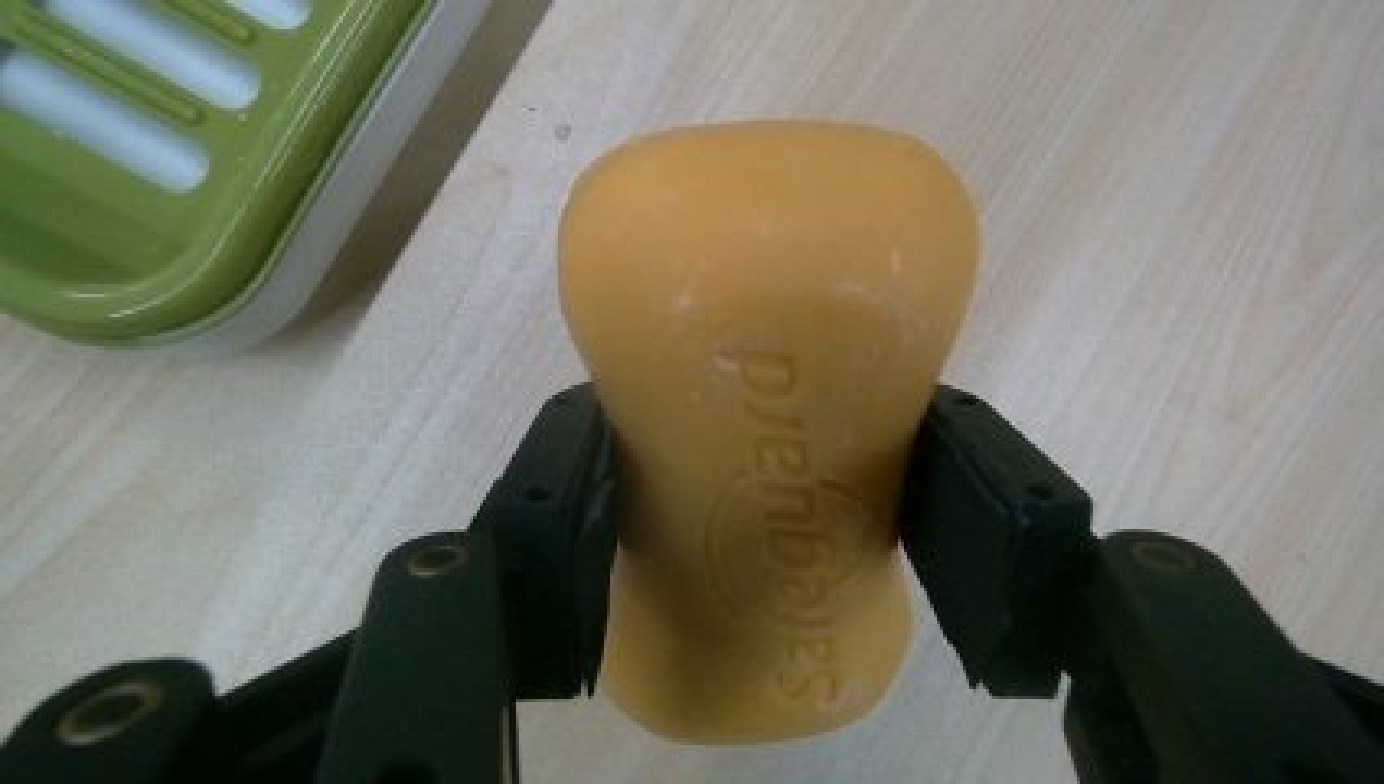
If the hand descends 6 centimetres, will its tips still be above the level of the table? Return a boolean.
False
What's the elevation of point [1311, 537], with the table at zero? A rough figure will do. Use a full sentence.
Relative to the table, the height of point [1311, 537] is 0 centimetres.
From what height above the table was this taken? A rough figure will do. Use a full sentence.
The lens's height over the table is 14 centimetres.
